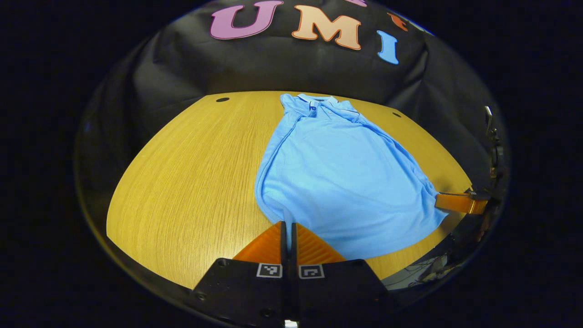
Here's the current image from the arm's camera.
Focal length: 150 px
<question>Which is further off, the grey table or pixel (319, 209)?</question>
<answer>grey table not found</answer>
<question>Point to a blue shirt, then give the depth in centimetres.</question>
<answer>(337, 177), 22 cm</answer>
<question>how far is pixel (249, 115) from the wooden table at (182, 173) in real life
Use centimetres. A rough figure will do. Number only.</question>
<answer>25</answer>
